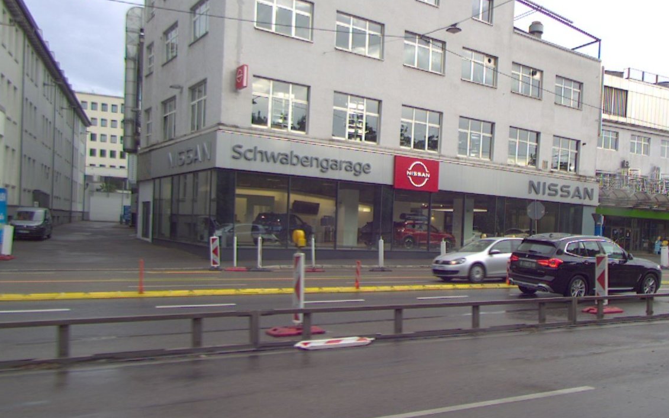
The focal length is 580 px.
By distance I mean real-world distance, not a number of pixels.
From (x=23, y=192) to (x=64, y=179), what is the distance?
2360 centimetres

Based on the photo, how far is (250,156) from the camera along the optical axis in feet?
88.2

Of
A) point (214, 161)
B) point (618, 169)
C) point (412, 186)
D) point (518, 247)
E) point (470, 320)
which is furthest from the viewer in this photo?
point (618, 169)

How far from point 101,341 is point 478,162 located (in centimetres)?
2892

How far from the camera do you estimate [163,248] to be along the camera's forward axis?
30.8 metres

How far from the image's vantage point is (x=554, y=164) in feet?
126

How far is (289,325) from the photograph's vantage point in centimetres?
957

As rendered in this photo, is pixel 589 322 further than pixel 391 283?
No

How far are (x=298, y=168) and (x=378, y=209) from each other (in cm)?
508

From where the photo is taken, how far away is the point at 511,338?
28.2ft

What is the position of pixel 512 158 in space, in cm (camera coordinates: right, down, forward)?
(1132, -305, 3631)

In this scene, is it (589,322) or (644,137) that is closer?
(589,322)

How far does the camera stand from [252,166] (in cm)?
2698

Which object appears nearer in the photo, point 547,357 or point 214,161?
point 547,357

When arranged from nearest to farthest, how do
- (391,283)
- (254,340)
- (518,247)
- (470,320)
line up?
(254,340) < (470,320) < (518,247) < (391,283)

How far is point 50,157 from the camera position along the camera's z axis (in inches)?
2149

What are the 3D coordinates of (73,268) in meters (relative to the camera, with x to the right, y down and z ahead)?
(-9.21, 2.06, 21.61)

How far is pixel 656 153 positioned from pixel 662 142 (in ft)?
5.20

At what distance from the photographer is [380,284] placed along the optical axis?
49.0 ft

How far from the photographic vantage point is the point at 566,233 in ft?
47.9

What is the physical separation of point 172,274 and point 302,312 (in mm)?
12450

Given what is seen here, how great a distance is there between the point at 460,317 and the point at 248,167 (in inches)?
685

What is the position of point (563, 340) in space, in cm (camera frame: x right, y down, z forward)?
(345, 189, 840)
